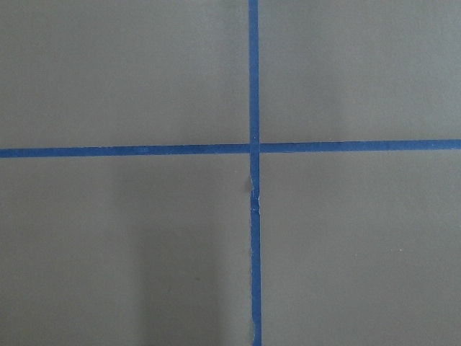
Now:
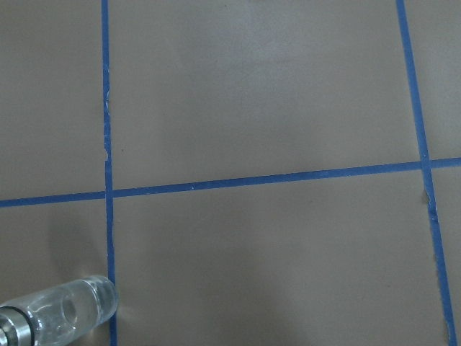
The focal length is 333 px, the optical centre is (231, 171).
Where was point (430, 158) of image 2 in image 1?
[260, 142]
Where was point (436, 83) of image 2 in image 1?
[279, 54]
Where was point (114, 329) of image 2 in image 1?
out of view
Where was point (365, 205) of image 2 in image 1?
[183, 189]
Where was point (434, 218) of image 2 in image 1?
[256, 208]
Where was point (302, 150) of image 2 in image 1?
[121, 120]
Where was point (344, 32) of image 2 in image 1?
out of view
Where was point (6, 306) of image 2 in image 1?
out of view
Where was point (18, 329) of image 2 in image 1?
out of view
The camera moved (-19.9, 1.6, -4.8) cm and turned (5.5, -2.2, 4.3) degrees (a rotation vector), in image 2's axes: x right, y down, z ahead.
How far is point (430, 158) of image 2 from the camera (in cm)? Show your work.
Same point in image 1: (260, 142)
Lens distortion: small
Corrected for the turn = (260, 142) rotated by (-5.5, 2.2, -4.3) degrees = (272, 171)
Disparity in x = 272 - 430 = -158 px
Pixels from centre = 272 - 231 = 41 px
Depth = (focal length * move right - pixels from centre * move ahead) / disparity = (333 * (-19.9) - 41 * (-4.8)) / (-158) = (-6626.7 - (-196.8)) / (-158) = -6429.9 / (-158) = 40.7 cm
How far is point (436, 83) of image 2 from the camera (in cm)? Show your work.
Same point in image 1: (279, 54)
Lens distortion: small
Corrected for the turn = (279, 54) rotated by (-5.5, 2.2, -4.3) degrees = (283, 85)
Disparity in x = 283 - 436 = -153 px
Pixels from centre = 283 - 231 = 52 px
Depth = (focal length * move right - pixels from centre * move ahead) / disparity = (333 * (-19.9) - 52 * (-4.8)) / (-153) = (-6626.7 - (-249.6)) / (-153) = -6377.1 / (-153) = 41.7 cm
